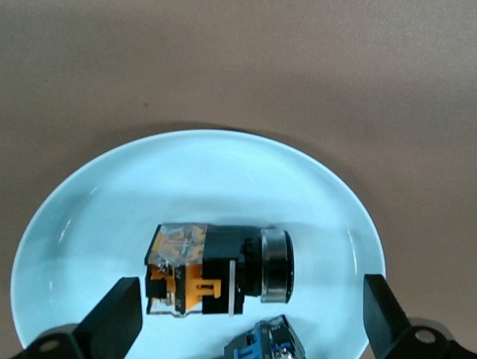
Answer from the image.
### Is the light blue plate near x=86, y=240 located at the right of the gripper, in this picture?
no

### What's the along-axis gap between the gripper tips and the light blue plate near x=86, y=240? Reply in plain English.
Approx. 1.1 in.

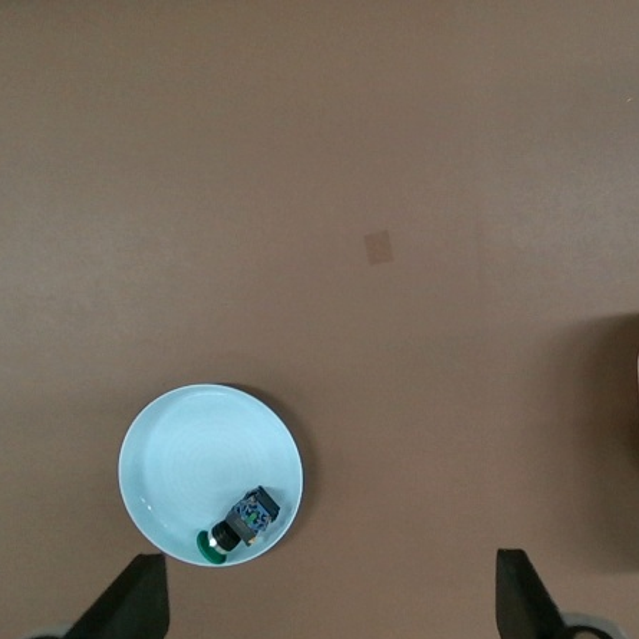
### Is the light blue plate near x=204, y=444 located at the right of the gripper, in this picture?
no

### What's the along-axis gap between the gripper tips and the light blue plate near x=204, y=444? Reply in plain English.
Approx. 15.5 in.

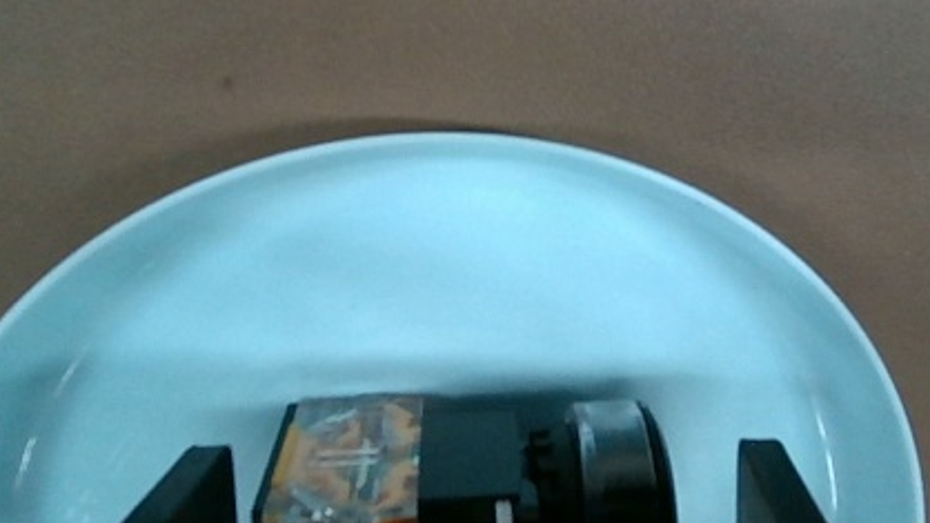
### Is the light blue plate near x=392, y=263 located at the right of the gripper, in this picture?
no

